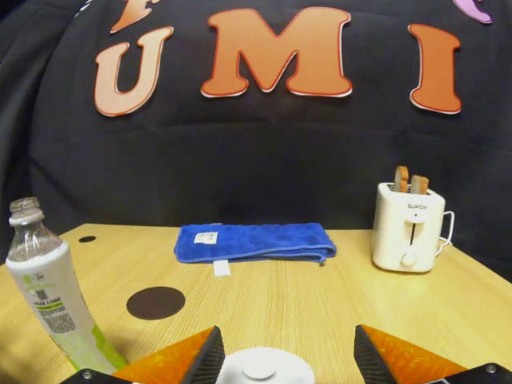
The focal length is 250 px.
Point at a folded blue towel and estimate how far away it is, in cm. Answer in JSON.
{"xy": [250, 243], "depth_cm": 53.5}
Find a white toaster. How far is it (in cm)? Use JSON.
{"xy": [409, 227], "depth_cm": 42.0}
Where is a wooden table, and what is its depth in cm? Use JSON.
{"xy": [290, 308], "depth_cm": 34.3}
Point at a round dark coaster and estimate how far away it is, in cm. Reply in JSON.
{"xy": [155, 302], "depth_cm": 32.8}
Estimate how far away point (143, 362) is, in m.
0.09
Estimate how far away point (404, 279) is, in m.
0.42
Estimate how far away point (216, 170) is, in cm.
62.3
